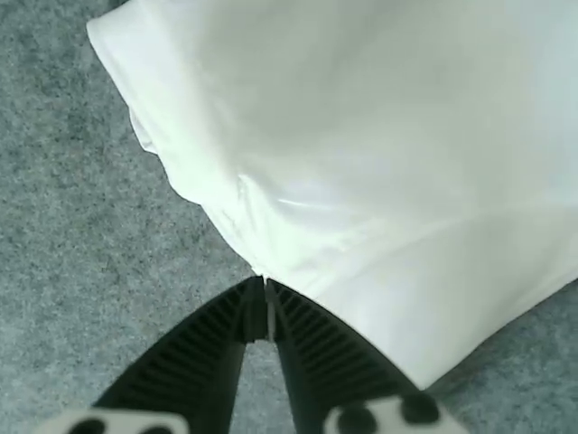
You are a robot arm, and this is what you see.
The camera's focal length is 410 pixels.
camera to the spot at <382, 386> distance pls It's 3.3in away.
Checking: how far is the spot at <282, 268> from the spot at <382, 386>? Roughly 3.7in in a straight line.
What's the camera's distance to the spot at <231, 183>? The camera is 6.6in from the spot at <231, 183>.
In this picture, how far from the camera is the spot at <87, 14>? It's roughly 5.8in from the lens.
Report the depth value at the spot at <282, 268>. Close to 6.9in.
